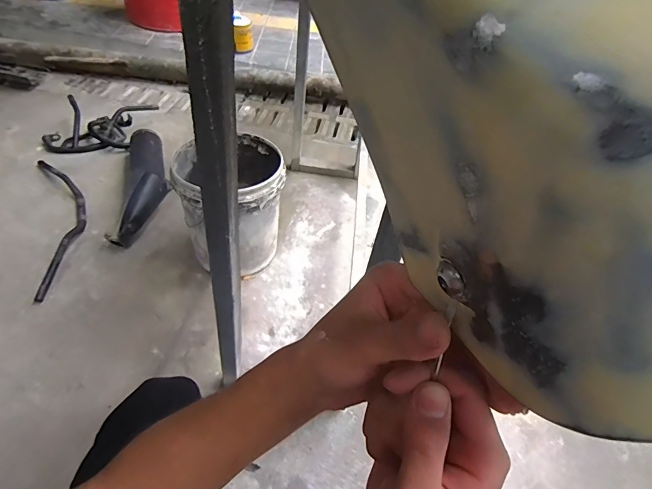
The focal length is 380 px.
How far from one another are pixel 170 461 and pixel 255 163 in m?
1.006

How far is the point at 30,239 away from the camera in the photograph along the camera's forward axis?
1.257 meters

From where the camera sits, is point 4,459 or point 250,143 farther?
point 250,143

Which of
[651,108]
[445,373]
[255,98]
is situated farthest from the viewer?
[255,98]

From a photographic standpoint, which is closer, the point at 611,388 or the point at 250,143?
the point at 611,388

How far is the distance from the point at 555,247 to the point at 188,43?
399mm

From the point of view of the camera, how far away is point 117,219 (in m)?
1.322

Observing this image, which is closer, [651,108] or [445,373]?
[651,108]

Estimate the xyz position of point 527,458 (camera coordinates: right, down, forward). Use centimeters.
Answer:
(48.0, 50.9, 89.7)

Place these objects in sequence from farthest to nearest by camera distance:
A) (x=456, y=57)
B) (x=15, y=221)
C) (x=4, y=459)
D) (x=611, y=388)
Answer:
(x=15, y=221), (x=4, y=459), (x=611, y=388), (x=456, y=57)

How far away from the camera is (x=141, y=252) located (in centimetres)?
125.2

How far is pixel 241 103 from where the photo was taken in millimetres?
1985

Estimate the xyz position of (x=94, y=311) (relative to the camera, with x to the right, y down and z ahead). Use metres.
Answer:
(-0.666, 0.194, 1.125)

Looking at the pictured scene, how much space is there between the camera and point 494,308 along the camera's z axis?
13.7 centimetres

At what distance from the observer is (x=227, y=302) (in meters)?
0.691

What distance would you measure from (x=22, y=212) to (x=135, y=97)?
89.2cm

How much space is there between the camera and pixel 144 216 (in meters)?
1.306

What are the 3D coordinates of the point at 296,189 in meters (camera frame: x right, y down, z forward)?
(-0.118, -0.225, 1.562)

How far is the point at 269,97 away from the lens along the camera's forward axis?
2.078 metres

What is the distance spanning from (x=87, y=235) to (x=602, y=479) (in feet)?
5.316

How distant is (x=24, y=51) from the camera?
200.8 centimetres

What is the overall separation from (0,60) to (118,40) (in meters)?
0.581

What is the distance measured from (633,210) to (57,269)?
55.29 inches
